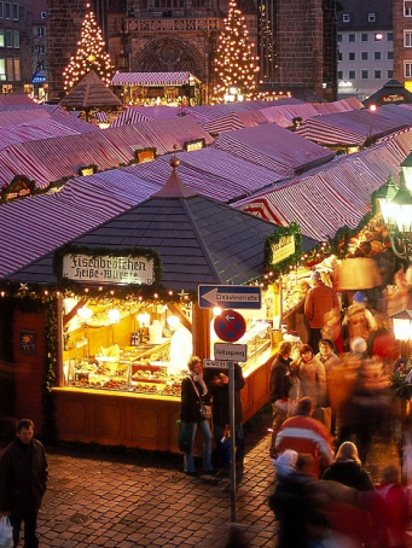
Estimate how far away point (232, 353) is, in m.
8.516
